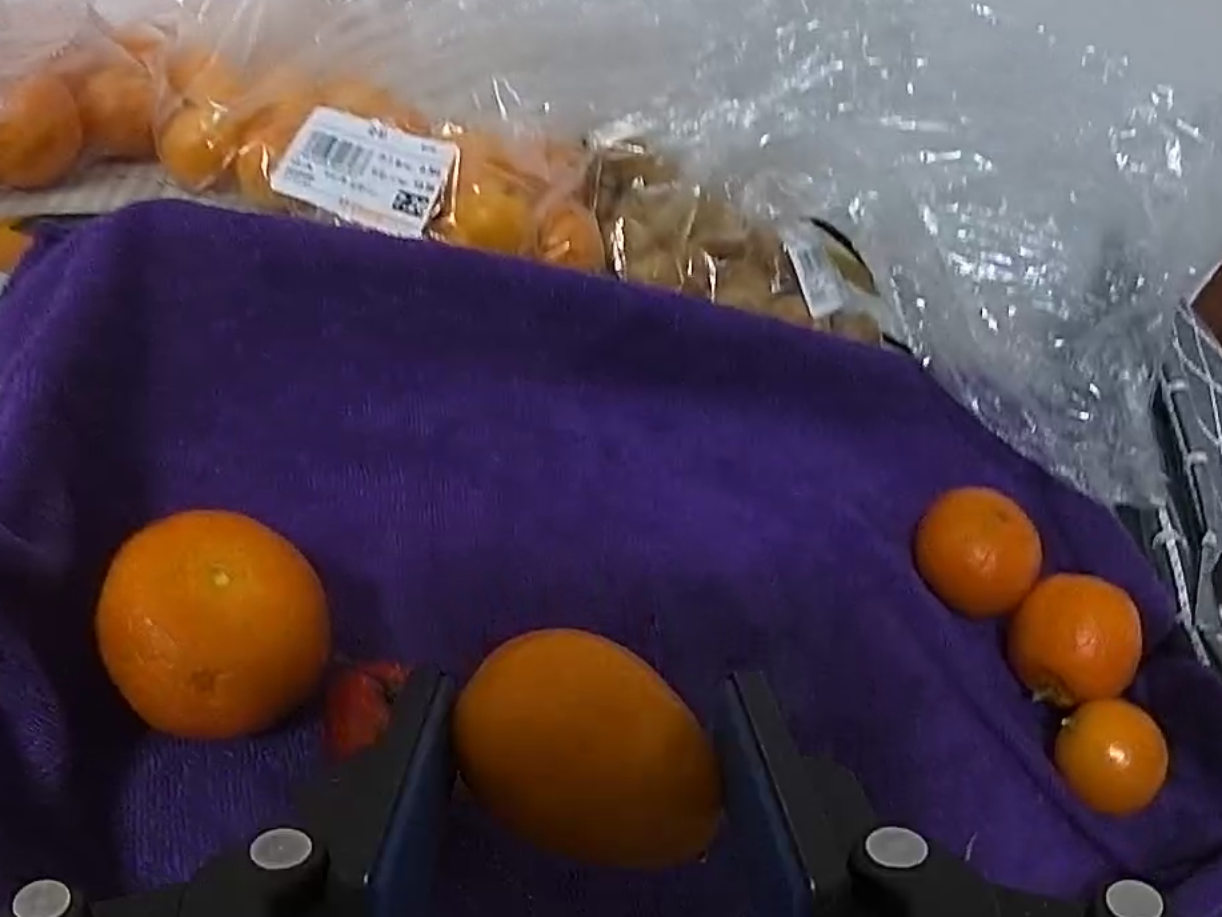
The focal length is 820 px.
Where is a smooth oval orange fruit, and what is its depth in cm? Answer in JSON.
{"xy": [572, 740], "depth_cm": 10.9}
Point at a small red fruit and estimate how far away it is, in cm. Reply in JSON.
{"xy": [357, 704], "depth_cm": 12.7}
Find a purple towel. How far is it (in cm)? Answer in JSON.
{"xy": [491, 445], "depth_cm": 21.3}
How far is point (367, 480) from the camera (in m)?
0.188
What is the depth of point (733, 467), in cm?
24.5
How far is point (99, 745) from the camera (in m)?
0.112
